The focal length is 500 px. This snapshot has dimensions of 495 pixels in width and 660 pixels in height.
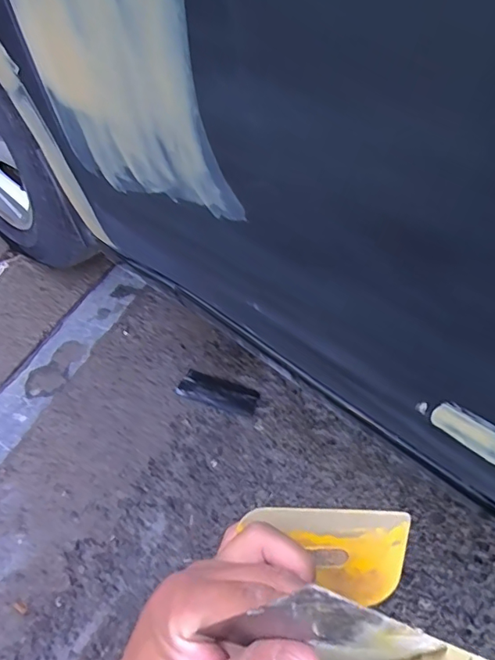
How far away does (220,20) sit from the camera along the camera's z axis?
0.302 m

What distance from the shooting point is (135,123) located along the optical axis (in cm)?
44.5

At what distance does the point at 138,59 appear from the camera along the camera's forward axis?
0.388 metres

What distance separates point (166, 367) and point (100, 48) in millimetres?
580

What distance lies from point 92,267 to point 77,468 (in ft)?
1.614

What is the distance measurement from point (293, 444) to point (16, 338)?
57.7 cm

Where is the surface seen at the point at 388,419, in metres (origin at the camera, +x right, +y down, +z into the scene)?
(0.136, 0.087, 0.484)

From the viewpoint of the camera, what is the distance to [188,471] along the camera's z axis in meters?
0.764

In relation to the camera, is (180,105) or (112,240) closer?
(180,105)

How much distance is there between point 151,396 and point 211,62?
0.631 meters

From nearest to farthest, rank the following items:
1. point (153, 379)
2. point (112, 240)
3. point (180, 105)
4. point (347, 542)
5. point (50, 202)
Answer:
point (347, 542), point (180, 105), point (112, 240), point (50, 202), point (153, 379)

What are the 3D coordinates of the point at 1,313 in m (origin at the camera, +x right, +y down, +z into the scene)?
(-0.501, -0.033, 0.995)

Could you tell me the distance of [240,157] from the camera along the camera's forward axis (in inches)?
14.83

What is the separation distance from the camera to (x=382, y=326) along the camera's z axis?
40.4cm

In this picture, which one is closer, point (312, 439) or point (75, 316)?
point (312, 439)

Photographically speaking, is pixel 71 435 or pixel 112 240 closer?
pixel 112 240

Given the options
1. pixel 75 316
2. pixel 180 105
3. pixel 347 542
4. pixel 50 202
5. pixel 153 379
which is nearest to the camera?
pixel 347 542

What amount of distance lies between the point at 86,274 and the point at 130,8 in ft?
2.586

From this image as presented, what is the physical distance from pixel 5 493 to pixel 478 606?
0.695 m

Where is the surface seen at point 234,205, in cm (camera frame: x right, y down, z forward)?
(-1.1, -10.6, 41.9)

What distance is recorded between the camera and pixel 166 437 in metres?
0.816

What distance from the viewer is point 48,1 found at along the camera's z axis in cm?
41.9

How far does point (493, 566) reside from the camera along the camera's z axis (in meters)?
0.678
